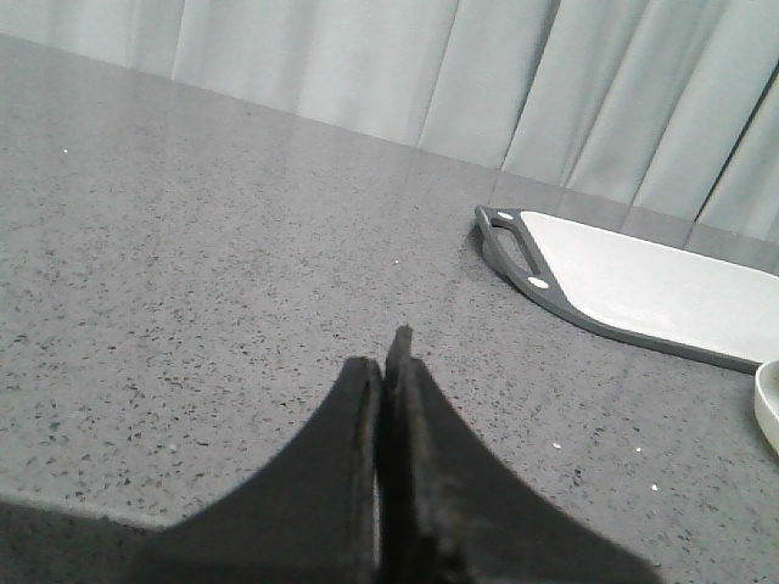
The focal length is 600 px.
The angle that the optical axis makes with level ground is 26°.
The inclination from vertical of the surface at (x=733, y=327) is 89°.
